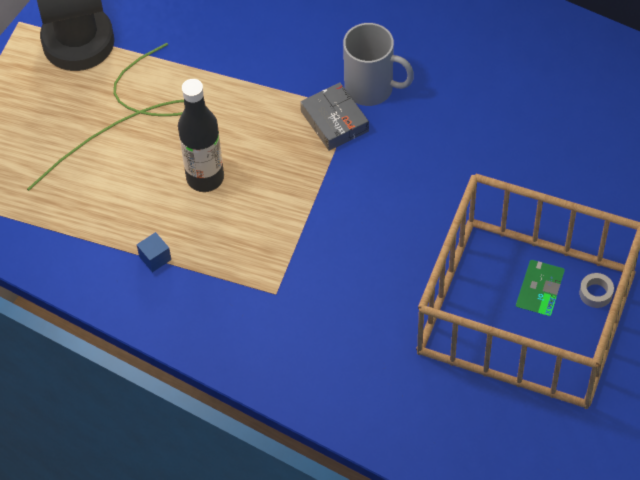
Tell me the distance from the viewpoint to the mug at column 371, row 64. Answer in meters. The depth is 2.74 m.
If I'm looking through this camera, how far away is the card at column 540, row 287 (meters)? Estimated at 2.64 m.
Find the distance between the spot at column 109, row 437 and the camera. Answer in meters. Depth: 2.52 m.
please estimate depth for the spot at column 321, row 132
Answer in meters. Somewhere near 2.77 m.
